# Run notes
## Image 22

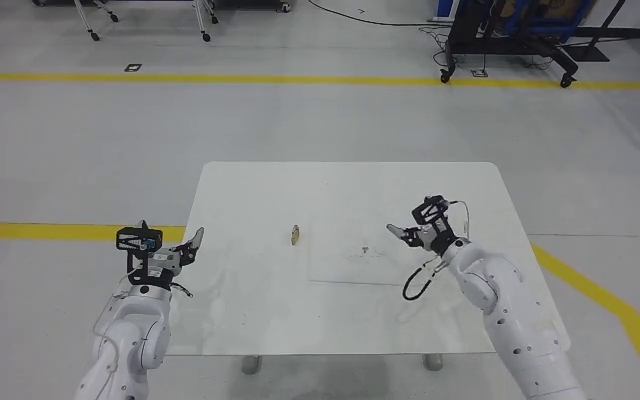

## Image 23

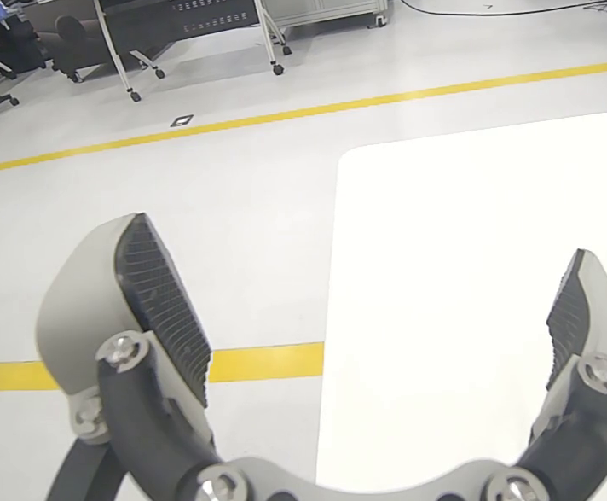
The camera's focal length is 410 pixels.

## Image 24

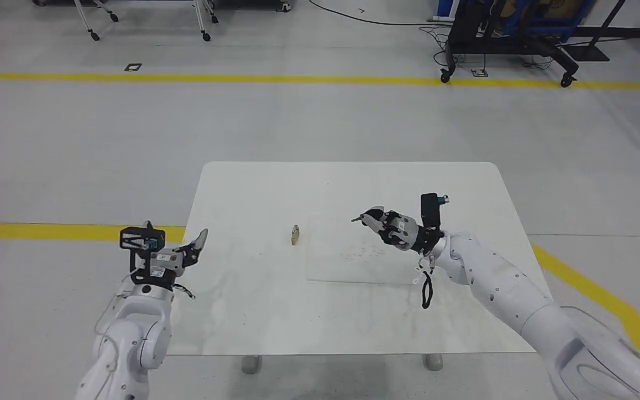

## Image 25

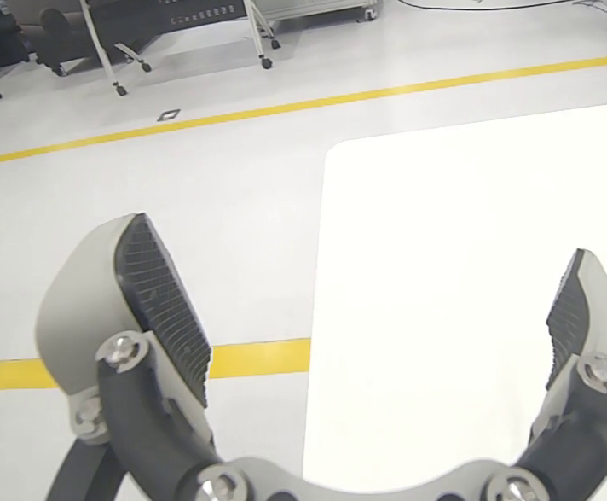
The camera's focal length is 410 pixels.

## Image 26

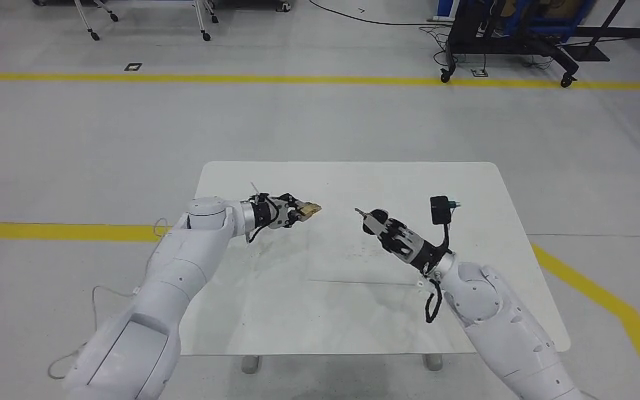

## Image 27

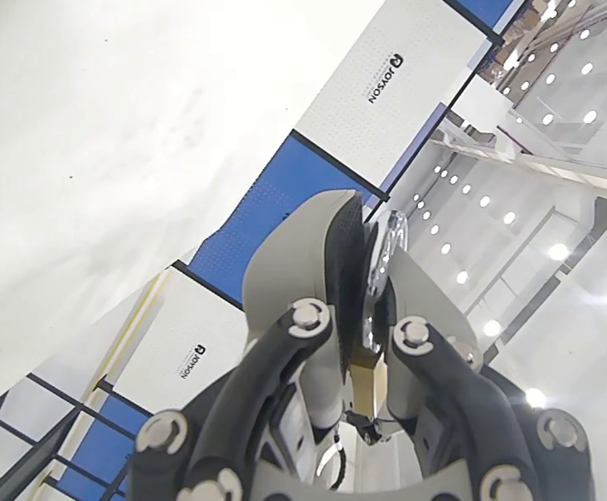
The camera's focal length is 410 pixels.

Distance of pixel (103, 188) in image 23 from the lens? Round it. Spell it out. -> Two hundred twenty-eight centimetres.
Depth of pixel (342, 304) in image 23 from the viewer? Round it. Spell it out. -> Thirty-six centimetres.
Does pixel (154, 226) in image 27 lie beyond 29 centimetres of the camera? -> Yes.
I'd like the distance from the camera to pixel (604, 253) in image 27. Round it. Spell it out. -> Seven hundred seventy-eight centimetres.
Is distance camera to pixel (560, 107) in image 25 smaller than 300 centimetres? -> Yes.
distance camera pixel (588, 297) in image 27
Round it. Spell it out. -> Seven hundred eighty centimetres.
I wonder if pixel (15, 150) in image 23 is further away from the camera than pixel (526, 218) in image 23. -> Yes.
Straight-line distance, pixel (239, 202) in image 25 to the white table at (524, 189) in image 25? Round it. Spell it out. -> One hundred forty-nine centimetres.
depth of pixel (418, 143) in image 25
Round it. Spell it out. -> Forty-seven centimetres.
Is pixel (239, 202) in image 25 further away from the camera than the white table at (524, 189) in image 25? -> Yes.
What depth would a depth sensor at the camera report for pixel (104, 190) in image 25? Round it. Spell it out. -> Two hundred fifteen centimetres.
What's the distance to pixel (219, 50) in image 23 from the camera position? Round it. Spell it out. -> Three hundred thirty-three centimetres.
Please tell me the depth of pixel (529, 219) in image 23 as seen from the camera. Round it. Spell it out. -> Thirty-six centimetres.
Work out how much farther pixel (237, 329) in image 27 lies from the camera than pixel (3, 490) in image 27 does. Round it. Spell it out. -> Two hundred nineteen centimetres.
